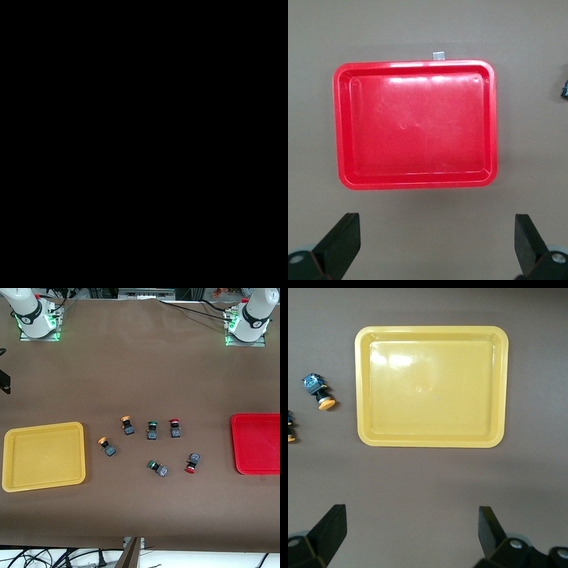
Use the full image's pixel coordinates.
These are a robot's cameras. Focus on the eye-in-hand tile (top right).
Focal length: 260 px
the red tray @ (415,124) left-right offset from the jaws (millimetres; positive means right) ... -75
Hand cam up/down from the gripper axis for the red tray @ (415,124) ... up
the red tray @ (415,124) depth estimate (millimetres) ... 568
